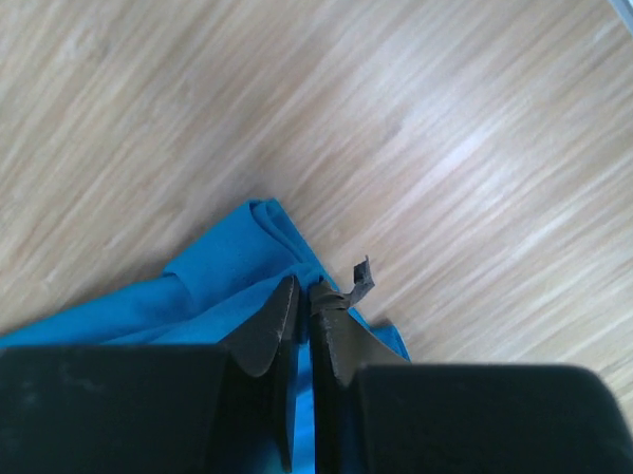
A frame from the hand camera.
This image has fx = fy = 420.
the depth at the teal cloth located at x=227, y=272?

Roughly 0.175 meters

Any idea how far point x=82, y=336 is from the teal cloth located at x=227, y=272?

Roughly 0.077 meters

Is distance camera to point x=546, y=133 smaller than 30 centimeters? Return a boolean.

True

